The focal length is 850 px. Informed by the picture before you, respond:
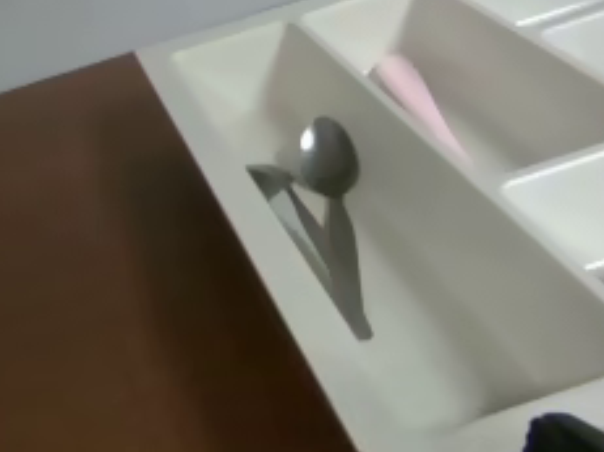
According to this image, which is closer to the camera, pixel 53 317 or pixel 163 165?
pixel 53 317

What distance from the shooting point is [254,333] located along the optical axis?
0.364m

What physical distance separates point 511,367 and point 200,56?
0.256 m

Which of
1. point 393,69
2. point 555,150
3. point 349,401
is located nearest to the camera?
point 349,401

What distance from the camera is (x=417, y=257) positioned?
1.260 feet

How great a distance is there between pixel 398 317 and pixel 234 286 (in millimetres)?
75

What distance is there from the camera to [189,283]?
394 millimetres

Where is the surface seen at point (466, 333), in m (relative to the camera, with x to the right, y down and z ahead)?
(0.060, 0.040, 0.347)

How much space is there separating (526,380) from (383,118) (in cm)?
14.2

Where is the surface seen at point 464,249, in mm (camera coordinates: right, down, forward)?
(61, 9, 355)

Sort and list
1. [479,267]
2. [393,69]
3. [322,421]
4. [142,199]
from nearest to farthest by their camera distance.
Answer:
1. [322,421]
2. [479,267]
3. [142,199]
4. [393,69]

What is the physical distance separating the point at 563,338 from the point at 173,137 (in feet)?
0.887

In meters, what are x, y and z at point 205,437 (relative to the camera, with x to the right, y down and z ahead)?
(-0.037, 0.079, 0.322)

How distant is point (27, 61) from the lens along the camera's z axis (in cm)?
59.3

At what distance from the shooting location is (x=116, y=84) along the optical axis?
0.578 m

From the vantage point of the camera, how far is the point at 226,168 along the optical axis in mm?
379

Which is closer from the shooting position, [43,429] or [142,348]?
[43,429]

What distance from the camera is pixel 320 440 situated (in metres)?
0.316

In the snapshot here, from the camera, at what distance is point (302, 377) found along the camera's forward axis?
341 millimetres

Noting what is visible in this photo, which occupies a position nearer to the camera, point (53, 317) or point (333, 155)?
point (53, 317)

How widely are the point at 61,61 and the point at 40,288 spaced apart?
25.5 centimetres

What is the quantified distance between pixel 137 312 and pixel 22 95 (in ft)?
0.896

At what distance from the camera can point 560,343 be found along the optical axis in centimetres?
30.5
